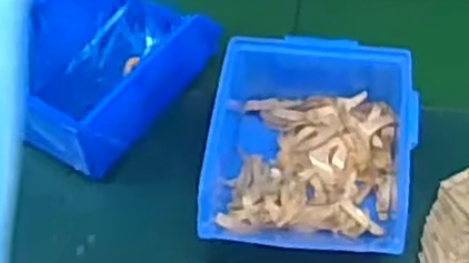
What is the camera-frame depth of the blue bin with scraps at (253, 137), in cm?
50.7
